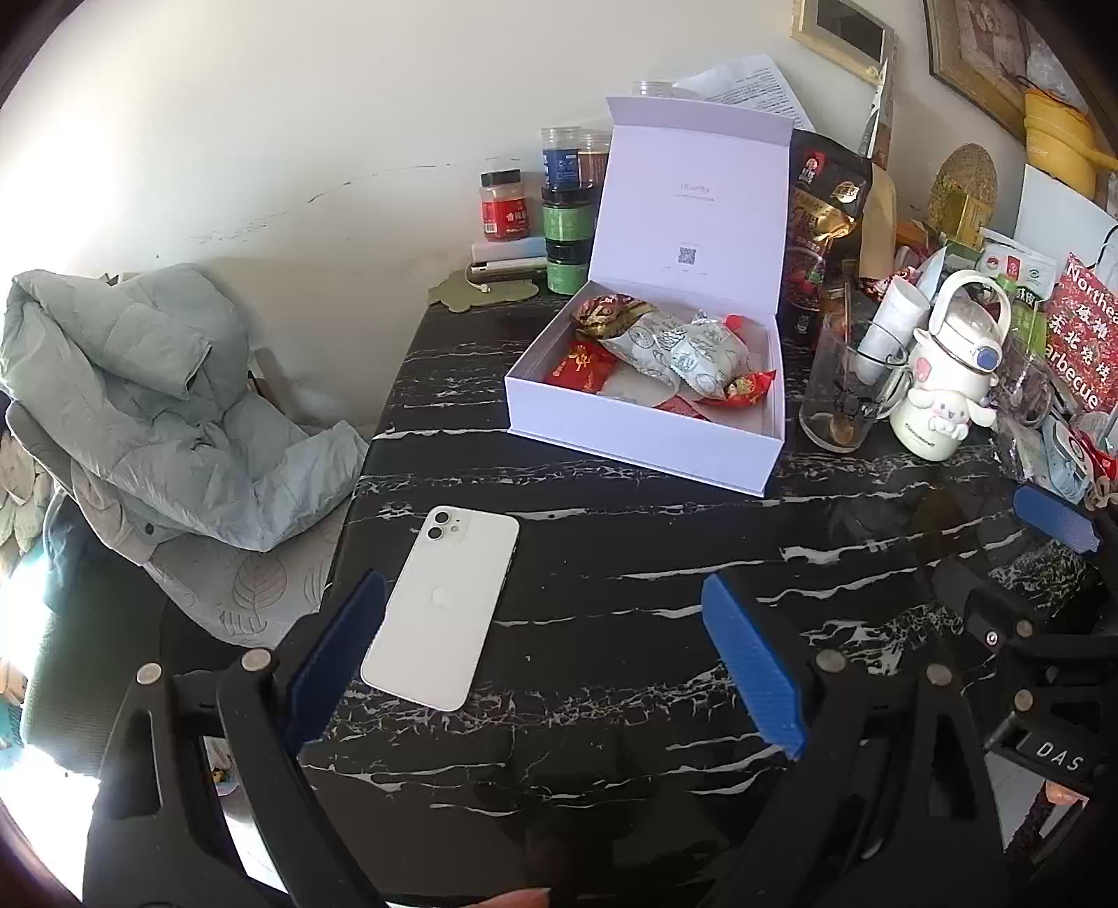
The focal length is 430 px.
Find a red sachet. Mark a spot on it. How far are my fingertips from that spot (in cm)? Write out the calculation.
Where the fingertips would meet: pixel (544, 559), depth ≈ 13.1 cm
Red sachet: pixel (584, 370), depth ≈ 40.2 cm
Ahead = object depth - fingertip depth = 40.2 - 13.1 = 27.1 cm
Right of the fingertips ≈ 3.8 cm
Down from the fingertips ≈ -10.8 cm
Straight-line distance = sqrt(ahead^2 + right^2 + down^2) = sqrt(27.1^2 + 3.8^2 + (-10.8)^2) = 29.4 cm
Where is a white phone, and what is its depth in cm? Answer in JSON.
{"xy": [425, 651], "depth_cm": 23.3}
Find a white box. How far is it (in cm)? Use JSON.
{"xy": [697, 174], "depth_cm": 41.1}
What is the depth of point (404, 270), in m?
0.671
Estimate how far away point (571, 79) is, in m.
0.459
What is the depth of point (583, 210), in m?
0.489
